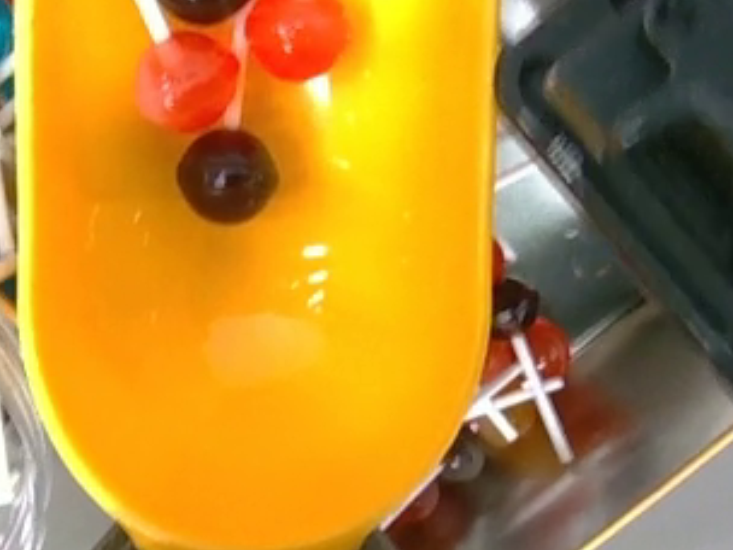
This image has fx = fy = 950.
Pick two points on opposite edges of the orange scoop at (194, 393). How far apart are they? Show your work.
Physical size: about 5.5 cm
Endpoints: (37, 393), (473, 393)
Size in pixels = 473 - 37 = 436 px
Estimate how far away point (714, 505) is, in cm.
26.0
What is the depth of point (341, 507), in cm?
11.8
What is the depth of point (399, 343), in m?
0.13
